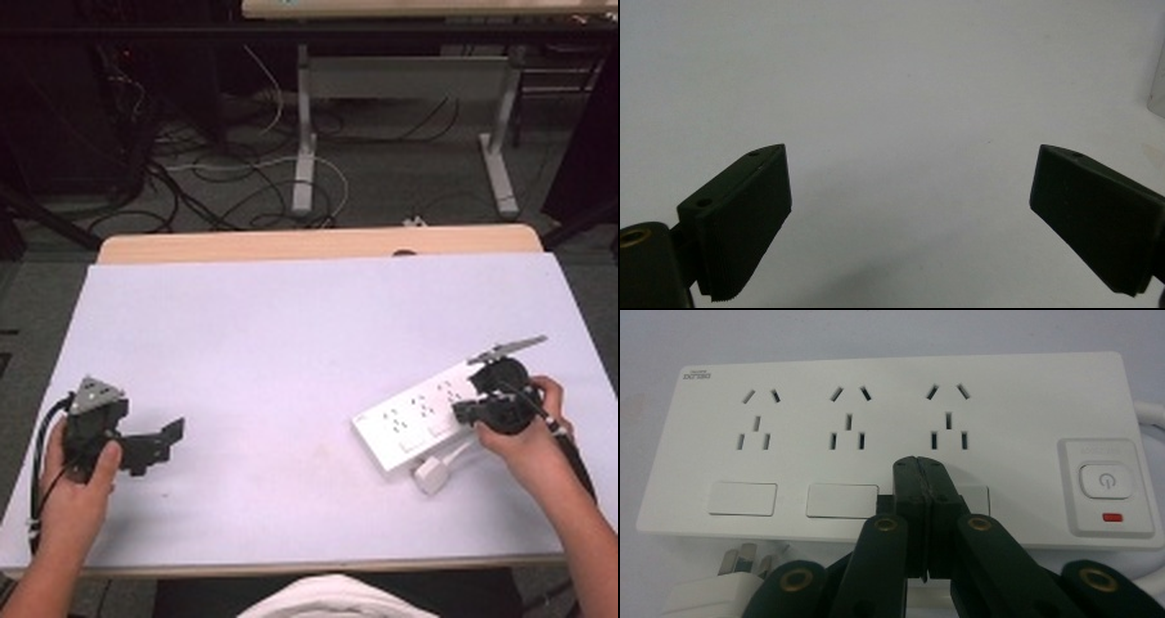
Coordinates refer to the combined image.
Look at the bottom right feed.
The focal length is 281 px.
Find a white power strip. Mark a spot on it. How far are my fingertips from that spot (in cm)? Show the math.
Where the fingertips would meet: pixel (914, 480), depth ≈ 11.2 cm
White power strip: pixel (896, 445), depth ≈ 12.1 cm
Forward = object depth − fingertip depth = 12.1 − 11.2 = 0.9 cm
Right of the fingertips ≈ -0.7 cm
Down from the fingertips ≈ -1.4 cm
Total distance = √(forward² + right² + down²) = √(0.9² + (-0.7)² + (-1.4)²) = 1.8 cm
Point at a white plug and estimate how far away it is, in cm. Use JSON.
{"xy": [716, 582], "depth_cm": 10.5}
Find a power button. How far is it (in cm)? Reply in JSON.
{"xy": [1106, 482], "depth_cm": 10.6}
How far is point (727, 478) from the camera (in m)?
0.124
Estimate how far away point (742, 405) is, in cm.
13.5
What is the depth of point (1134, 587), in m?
0.055
